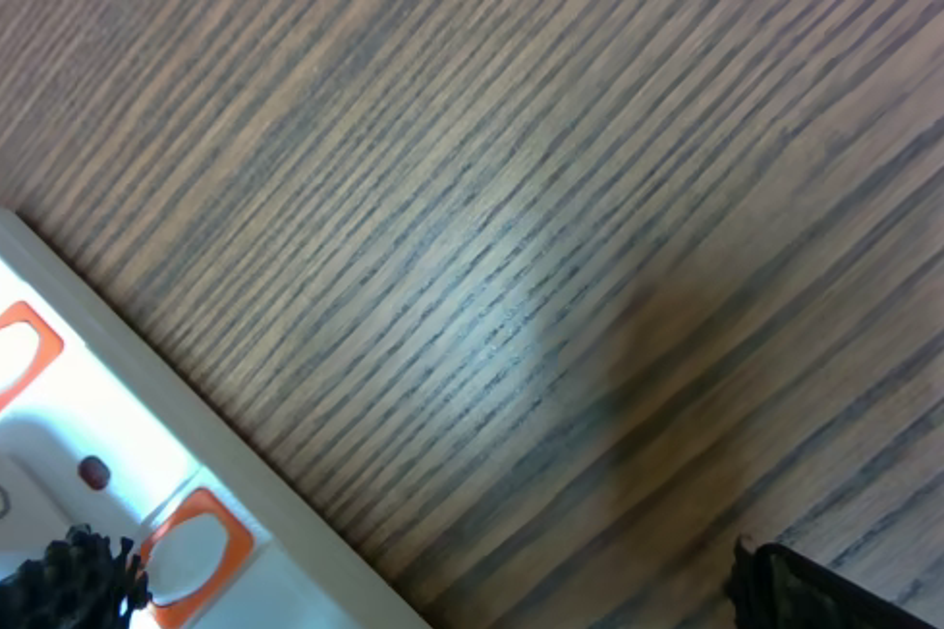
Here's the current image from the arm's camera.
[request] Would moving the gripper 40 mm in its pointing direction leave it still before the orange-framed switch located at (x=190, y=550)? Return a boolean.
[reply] False
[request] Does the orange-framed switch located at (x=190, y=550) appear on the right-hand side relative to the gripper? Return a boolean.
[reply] False
